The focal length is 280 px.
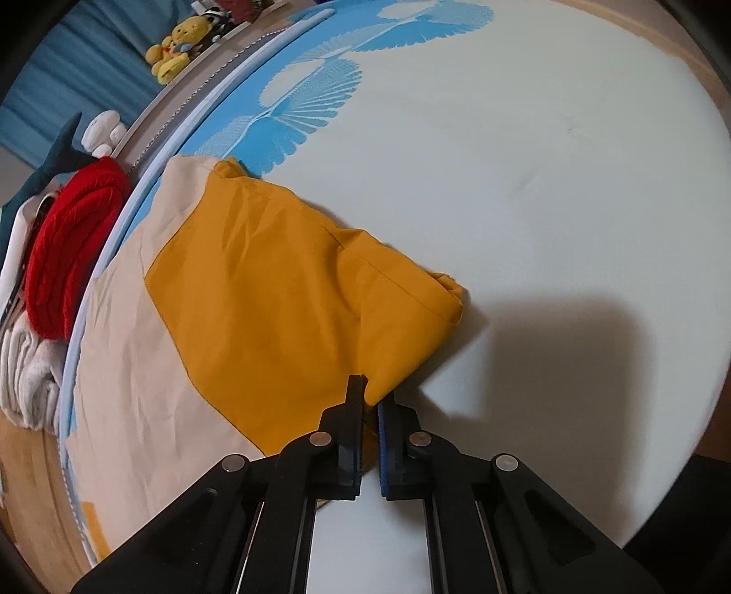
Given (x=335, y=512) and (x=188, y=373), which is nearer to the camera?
(x=335, y=512)

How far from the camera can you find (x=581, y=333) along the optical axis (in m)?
0.10

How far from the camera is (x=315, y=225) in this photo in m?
0.15

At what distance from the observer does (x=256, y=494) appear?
2.40 inches

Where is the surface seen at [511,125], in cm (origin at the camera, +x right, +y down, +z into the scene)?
(10.1, -12.8, 14.7)

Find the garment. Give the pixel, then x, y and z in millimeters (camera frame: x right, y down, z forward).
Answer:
(256, 292), at (-64, -10, 154)

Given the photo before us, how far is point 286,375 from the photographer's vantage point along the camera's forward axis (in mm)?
135

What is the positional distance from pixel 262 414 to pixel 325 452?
0.08 meters

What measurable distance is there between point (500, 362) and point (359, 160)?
16.5cm

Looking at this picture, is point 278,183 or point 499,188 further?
point 278,183

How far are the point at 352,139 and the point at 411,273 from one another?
0.487ft

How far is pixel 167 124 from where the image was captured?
2.428 feet

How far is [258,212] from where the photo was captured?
0.561 ft

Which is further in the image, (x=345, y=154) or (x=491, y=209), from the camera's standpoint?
(x=345, y=154)

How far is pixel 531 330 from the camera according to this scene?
11.3 cm

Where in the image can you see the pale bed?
[525,136]

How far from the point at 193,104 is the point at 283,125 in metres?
0.84

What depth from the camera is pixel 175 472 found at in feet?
0.50

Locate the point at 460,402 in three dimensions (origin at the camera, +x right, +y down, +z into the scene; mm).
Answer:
(42, 41, 116)
